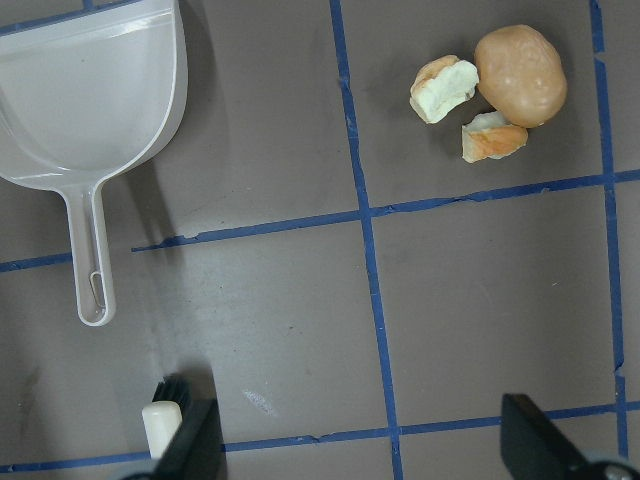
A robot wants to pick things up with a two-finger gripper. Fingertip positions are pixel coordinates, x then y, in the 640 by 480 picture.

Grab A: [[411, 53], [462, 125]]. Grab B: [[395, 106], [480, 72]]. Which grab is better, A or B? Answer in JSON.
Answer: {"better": "A", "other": "blocked"}

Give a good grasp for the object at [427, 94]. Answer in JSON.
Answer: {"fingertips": [[413, 61], [463, 117]]}

